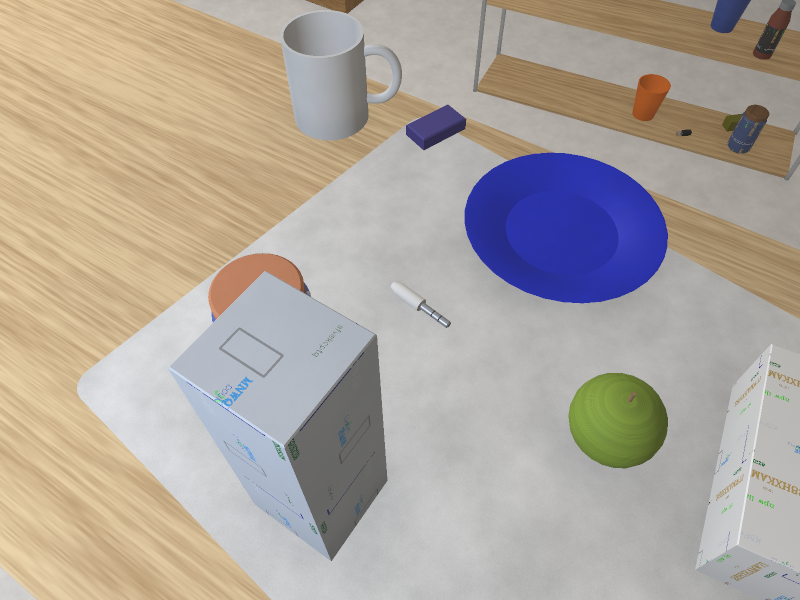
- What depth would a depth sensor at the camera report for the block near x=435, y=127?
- approx. 64.6 centimeters
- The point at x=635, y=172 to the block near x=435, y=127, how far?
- approx. 119.8 centimeters
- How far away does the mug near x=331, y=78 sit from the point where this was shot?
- approx. 60.0 centimeters
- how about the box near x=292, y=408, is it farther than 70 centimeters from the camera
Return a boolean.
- false
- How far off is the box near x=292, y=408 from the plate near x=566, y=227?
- approx. 39.0 centimeters
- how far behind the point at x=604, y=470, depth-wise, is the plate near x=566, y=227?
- approx. 12.9 centimeters
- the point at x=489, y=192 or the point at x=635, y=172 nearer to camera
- the point at x=489, y=192
